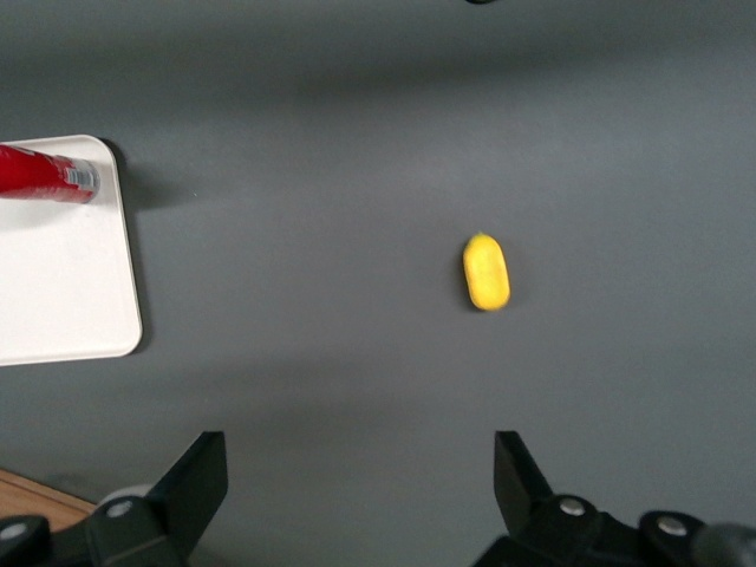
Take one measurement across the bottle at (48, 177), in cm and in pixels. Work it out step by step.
Real size ≈ 4.4 cm
Edge pixels: (47, 199), (50, 156)
Size in pixels = √((50 − 47)² + (199 − 156)²) = 43 px
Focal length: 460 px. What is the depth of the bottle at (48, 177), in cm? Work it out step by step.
Depth = focal length × real size / size in pixels = 460 × 4.4 / 43 = 47.1 cm
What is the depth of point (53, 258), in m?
0.554
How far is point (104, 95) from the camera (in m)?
0.531
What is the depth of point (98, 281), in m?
0.557
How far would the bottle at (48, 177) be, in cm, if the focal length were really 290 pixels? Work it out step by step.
Depth = focal length × real size / size in pixels = 290 × 4.4 / 43 = 29.7 cm
